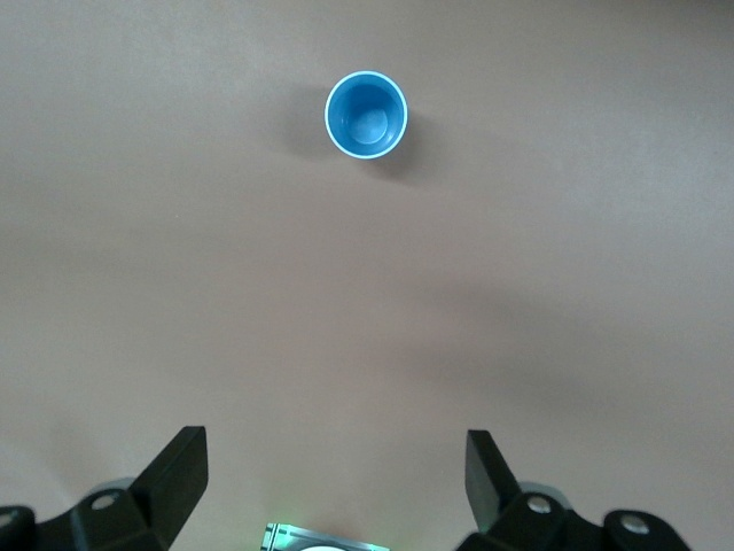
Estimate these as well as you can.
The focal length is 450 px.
Q1. Looking through the wrist camera, do I go up or down to face the small light-blue plastic cup at x=365, y=114 head-on? Reply in plain English.
A1. In the gripper's camera frame, the direction toward the small light-blue plastic cup at x=365, y=114 is up.

Q2. Sideways, where's the small light-blue plastic cup at x=365, y=114 compared to the fingertips? Reply in plain English.
A2. Lining my fingers up with the small light-blue plastic cup at x=365, y=114 takes a sideways move of 9 mm to the right.

Q3. How far in front of the end effector tip, along its axis, is the small light-blue plastic cup at x=365, y=114? Reply in plain English.
A3. To be level with the small light-blue plastic cup at x=365, y=114, the gripper must still advance 372 mm.

